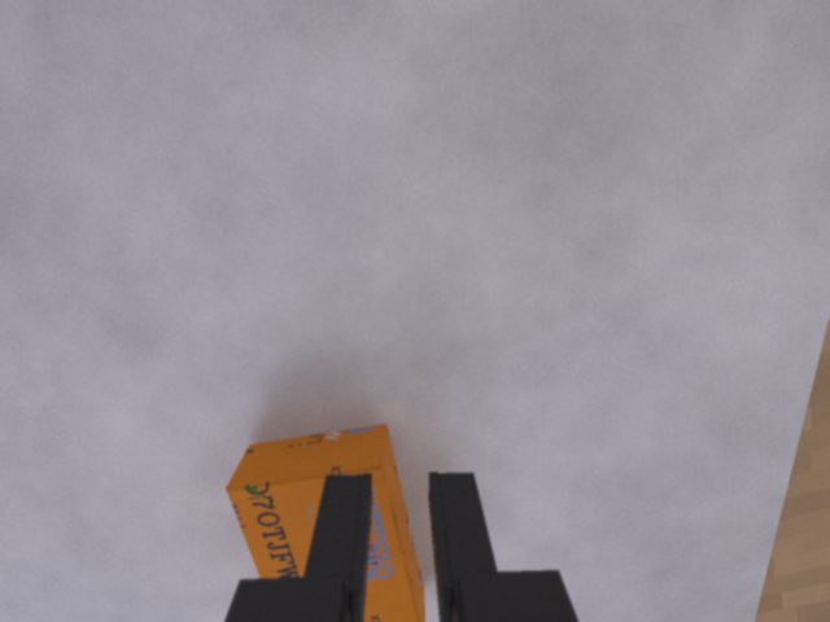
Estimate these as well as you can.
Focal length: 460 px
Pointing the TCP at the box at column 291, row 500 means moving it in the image down.
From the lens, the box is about 0.129 metres away.
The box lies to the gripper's left.
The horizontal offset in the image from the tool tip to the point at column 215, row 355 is 0.055 metres to the left.
